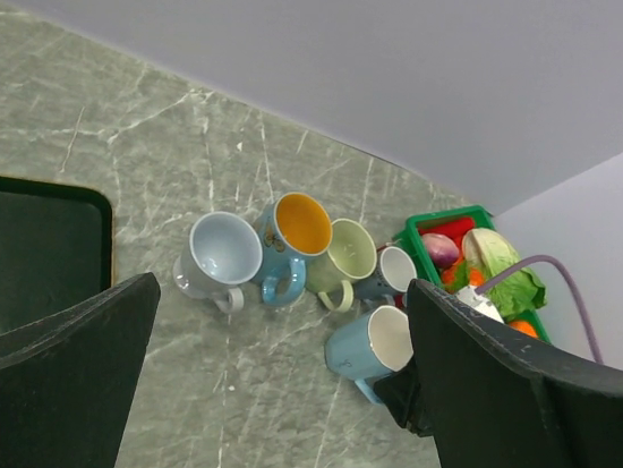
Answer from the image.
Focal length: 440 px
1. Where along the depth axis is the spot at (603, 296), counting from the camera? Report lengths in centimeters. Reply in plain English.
The spot at (603, 296) has a depth from the camera of 80.8 centimeters.
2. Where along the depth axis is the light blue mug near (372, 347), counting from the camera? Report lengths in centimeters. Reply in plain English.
The light blue mug near (372, 347) has a depth from the camera of 51.3 centimeters.
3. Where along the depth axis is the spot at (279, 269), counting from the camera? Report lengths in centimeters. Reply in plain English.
The spot at (279, 269) has a depth from the camera of 53.9 centimeters.
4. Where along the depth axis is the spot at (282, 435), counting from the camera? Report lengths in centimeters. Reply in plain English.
The spot at (282, 435) has a depth from the camera of 52.9 centimeters.
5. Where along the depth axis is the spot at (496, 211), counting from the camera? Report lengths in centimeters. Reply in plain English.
The spot at (496, 211) has a depth from the camera of 102.5 centimeters.
